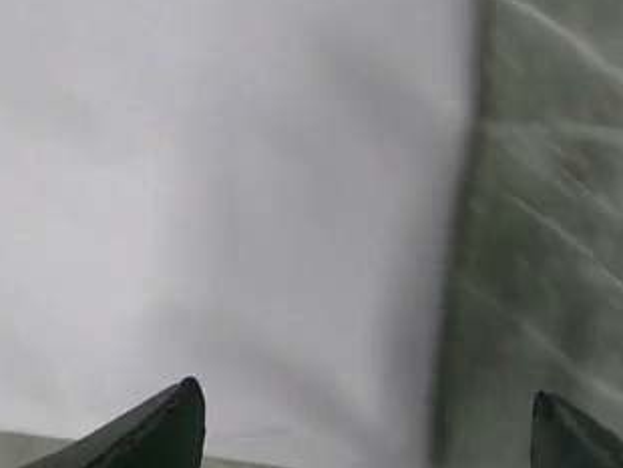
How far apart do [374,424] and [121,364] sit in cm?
9.1

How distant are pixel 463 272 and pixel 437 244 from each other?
0.012 metres

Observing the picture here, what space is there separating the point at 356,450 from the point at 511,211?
89mm

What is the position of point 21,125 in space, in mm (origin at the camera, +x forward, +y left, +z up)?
(298, 103, 38)

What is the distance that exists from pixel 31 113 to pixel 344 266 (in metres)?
0.130

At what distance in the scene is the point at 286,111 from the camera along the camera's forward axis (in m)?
0.268

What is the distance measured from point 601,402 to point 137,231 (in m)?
0.163

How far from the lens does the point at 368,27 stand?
0.263m

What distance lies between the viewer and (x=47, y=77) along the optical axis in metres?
0.298

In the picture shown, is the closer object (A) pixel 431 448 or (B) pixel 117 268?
(A) pixel 431 448

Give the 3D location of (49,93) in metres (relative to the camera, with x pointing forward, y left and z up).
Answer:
(0.297, 0.092, 0.049)

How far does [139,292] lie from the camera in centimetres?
27.5

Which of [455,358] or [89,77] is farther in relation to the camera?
[89,77]

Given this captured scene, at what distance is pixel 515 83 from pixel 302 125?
0.070 metres

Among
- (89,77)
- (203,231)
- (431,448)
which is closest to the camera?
(431,448)

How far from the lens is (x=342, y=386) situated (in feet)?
0.814

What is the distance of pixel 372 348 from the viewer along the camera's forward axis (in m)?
0.247

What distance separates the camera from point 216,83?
0.909 ft

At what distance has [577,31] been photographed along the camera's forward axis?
242mm

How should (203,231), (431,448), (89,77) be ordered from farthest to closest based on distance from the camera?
(89,77) → (203,231) → (431,448)

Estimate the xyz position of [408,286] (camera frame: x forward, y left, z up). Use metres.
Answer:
(0.246, -0.031, -0.017)

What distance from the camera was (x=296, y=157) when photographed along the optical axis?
10.40 inches

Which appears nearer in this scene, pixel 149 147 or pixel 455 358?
pixel 455 358
